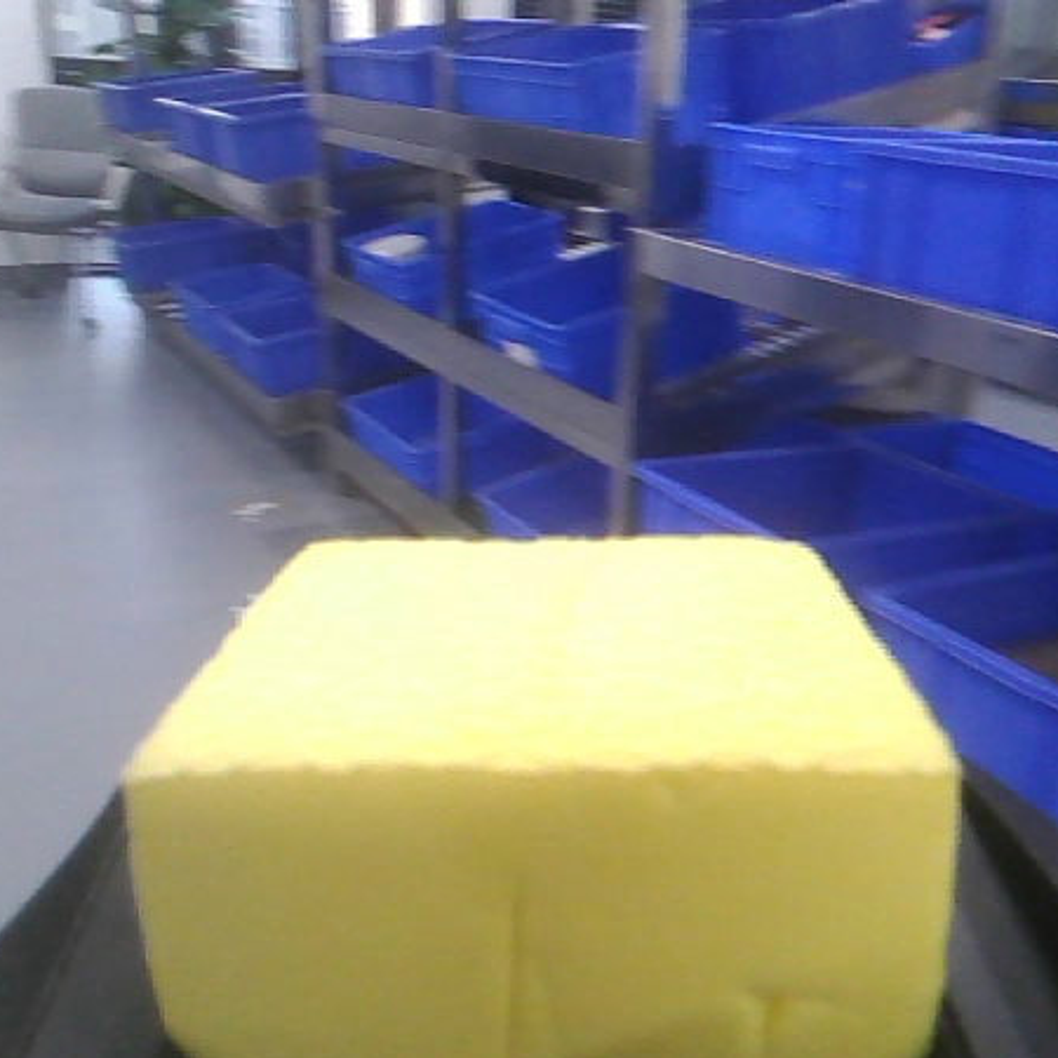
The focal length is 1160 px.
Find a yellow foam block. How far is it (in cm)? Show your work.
Location: (541, 826)
Opposite edges: (128, 832), (958, 832)
Apparent size = 958 - 128 = 830 px
Physical size ≈ 5.5 cm
Depth = focal length × physical size / apparent size = 1160 × 5.5 / 830 = 7.7 cm
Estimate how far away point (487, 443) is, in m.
2.369
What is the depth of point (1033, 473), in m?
1.821
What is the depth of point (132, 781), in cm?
8.7
